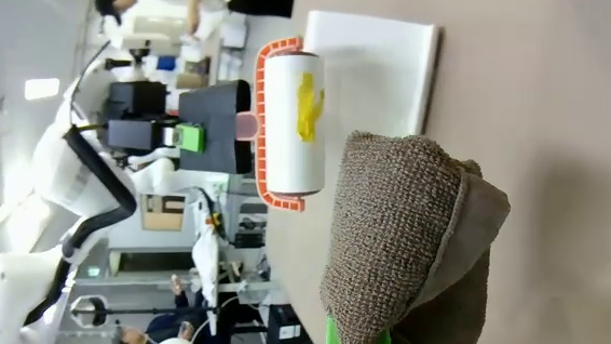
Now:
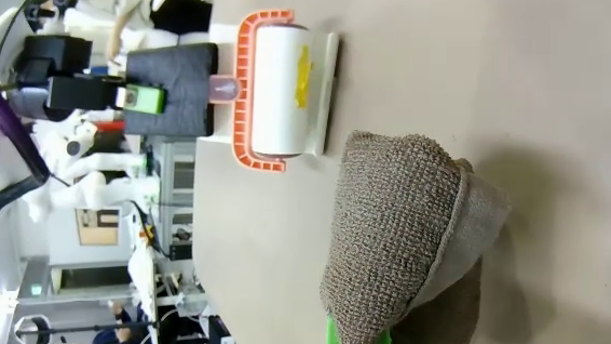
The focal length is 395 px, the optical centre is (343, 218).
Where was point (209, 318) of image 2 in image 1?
[270, 307]
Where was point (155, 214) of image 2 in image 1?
[223, 202]
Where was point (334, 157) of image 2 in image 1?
hidden
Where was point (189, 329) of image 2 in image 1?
[248, 317]
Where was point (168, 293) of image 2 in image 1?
[231, 280]
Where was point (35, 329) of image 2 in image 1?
[91, 309]
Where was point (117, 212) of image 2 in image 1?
[183, 199]
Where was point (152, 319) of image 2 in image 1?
[213, 305]
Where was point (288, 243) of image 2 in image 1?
hidden
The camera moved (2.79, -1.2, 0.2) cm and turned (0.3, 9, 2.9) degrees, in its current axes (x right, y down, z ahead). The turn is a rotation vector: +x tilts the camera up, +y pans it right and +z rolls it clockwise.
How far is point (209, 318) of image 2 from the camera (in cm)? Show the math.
In image 1: (270, 307)
Lens distortion: too large to triangulate
Depth by eye ≈ 223.8 cm
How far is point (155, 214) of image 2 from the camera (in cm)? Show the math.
In image 1: (223, 202)
Lens distortion: too large to triangulate
Depth by eye ≈ 191.5 cm
